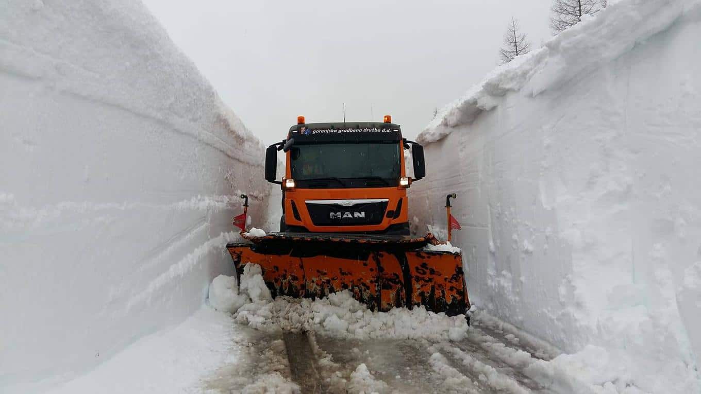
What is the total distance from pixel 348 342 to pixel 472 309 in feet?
7.43

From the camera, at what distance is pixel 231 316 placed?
5.21 metres

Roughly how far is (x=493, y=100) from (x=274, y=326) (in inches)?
164

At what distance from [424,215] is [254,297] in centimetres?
684

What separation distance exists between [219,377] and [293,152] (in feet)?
13.4

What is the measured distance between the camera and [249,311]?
16.8ft

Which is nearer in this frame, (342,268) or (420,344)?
(420,344)

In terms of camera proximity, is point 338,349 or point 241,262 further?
point 241,262

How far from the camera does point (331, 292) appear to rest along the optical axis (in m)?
5.56

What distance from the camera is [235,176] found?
8.33 m

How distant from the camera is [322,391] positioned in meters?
3.25

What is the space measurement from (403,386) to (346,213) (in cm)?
335

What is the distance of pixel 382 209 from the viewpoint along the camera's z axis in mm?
6543

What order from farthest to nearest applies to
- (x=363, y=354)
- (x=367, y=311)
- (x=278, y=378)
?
(x=367, y=311) → (x=363, y=354) → (x=278, y=378)

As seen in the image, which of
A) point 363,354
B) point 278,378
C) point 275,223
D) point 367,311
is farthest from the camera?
point 275,223

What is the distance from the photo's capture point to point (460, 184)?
25.7ft

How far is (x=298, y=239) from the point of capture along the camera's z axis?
5.27 meters

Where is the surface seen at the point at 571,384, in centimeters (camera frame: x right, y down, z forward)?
(158, 135, 309)

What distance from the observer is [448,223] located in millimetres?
6684

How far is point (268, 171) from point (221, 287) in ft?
7.32

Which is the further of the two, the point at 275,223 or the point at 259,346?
the point at 275,223

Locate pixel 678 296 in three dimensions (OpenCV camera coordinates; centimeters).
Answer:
(222, 68, 292)

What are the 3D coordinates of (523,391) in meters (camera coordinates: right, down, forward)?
(1.28, 1.43, 3.19)
